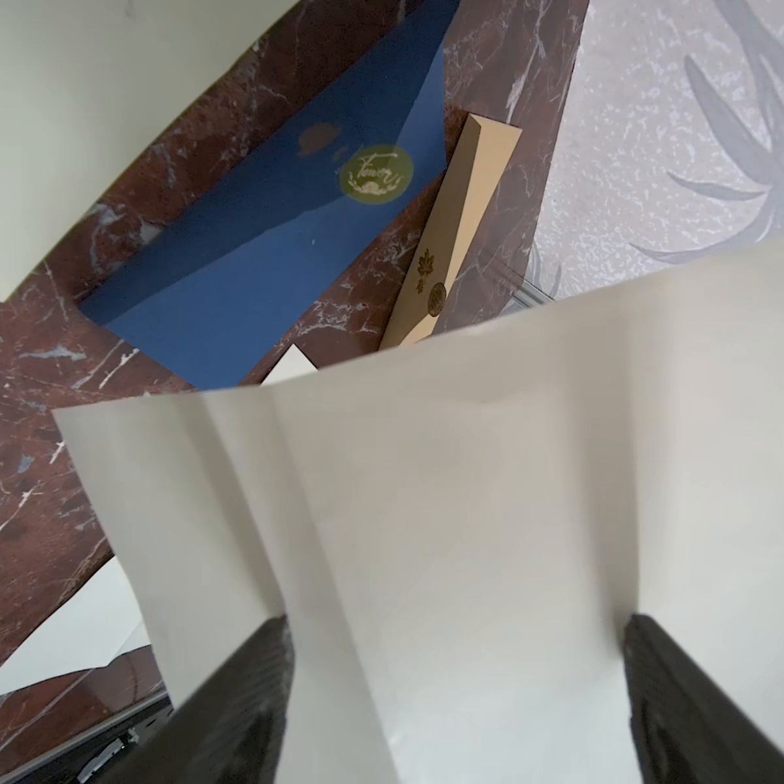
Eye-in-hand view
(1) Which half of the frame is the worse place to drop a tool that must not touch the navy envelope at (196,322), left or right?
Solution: left
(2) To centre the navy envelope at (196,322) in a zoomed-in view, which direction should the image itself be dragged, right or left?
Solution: right
